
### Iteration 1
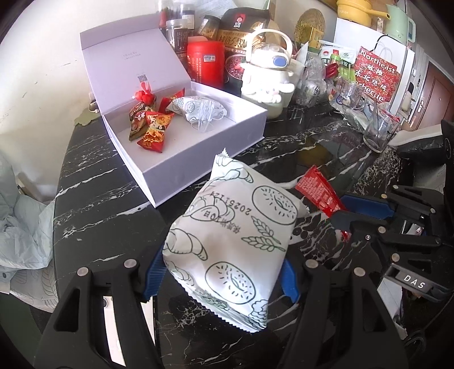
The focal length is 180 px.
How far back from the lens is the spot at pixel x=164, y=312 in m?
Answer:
Approximately 0.129 metres.
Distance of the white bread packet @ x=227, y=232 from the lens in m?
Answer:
Approximately 0.082 metres.
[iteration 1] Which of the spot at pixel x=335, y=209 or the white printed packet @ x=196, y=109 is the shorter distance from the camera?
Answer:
The spot at pixel x=335, y=209.

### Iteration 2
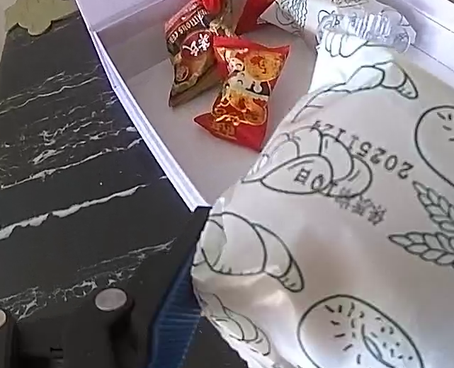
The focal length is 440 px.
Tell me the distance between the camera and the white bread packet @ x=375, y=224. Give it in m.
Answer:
Approximately 0.081 metres.

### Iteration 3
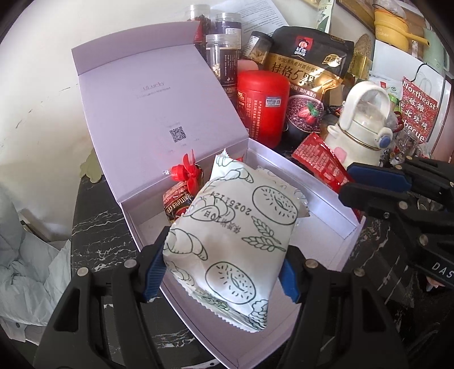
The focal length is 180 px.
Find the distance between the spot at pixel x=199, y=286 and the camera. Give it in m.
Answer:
Approximately 0.077 metres.
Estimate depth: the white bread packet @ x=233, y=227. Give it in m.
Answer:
Approximately 0.083 metres.
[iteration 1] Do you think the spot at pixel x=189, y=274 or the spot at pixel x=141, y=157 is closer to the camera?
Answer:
The spot at pixel x=189, y=274.
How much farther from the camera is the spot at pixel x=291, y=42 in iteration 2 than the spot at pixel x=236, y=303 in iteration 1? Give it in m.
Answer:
0.274 metres.
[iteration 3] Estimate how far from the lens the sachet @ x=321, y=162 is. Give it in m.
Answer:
Approximately 0.109 metres.
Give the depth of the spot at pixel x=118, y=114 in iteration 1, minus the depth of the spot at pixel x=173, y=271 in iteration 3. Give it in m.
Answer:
0.207 metres.
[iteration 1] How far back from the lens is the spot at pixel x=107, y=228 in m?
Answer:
Approximately 0.184 metres.
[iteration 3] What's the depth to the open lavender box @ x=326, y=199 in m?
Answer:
Approximately 0.207 metres.
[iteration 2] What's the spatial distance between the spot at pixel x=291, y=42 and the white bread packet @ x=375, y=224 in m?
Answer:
Approximately 0.294 metres.
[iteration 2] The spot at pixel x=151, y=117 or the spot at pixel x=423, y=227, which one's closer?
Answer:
The spot at pixel x=423, y=227.
